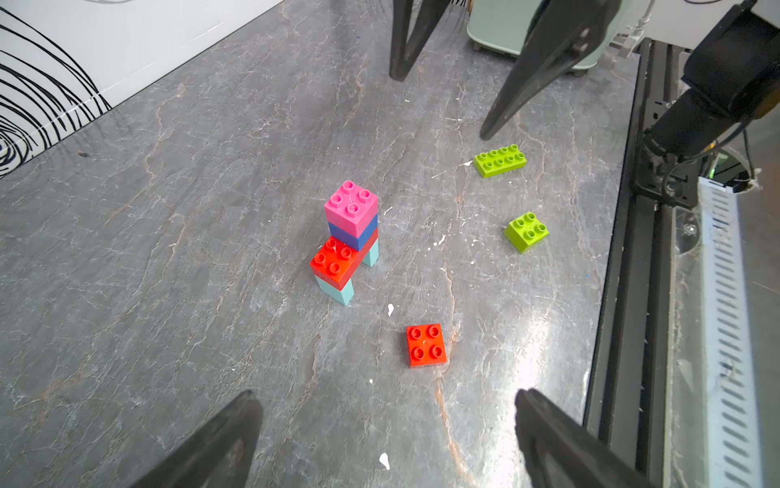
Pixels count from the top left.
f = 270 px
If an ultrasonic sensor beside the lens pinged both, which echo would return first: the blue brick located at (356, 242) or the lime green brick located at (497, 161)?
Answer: the blue brick
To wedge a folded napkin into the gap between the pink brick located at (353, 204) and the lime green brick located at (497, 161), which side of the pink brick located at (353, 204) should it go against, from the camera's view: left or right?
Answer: right
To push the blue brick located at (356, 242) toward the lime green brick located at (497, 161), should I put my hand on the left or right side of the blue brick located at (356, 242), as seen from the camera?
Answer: left
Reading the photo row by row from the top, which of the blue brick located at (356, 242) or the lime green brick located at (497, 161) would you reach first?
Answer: the lime green brick
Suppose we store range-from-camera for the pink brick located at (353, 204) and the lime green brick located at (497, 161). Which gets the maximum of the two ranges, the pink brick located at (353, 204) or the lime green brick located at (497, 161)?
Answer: the lime green brick
